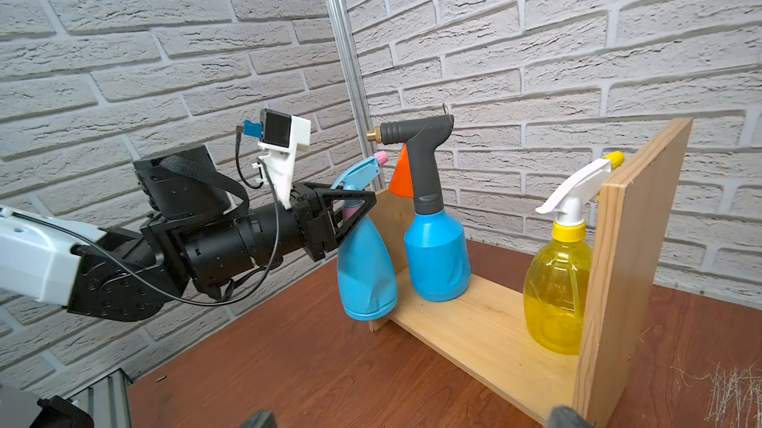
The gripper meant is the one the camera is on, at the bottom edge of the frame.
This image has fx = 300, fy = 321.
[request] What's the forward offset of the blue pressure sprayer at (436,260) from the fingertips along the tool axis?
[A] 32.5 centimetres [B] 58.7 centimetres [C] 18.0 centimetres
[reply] A
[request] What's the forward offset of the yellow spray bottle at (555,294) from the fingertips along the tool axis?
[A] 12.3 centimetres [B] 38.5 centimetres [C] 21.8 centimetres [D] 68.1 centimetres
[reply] C
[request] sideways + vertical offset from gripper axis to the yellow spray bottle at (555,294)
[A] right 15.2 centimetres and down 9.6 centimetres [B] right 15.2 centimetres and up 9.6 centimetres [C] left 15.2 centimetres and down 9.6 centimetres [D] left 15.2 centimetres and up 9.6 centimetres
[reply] A
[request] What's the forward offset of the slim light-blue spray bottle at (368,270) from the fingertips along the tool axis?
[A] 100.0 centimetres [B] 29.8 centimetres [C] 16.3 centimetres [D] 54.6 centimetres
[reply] B
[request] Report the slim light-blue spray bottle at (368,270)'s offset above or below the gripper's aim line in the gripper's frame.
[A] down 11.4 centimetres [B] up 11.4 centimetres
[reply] A
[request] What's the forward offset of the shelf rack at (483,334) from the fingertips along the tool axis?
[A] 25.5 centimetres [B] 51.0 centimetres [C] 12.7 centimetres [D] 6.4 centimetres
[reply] A
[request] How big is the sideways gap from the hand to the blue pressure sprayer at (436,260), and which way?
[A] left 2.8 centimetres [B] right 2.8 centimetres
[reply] B
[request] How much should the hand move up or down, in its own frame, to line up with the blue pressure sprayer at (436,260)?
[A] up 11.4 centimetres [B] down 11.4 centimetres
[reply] B
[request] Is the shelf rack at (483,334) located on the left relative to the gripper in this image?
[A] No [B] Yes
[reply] A
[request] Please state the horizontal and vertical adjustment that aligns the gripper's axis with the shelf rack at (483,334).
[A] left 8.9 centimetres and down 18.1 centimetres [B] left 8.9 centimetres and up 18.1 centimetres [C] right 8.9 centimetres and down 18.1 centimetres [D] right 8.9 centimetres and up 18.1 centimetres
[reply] C
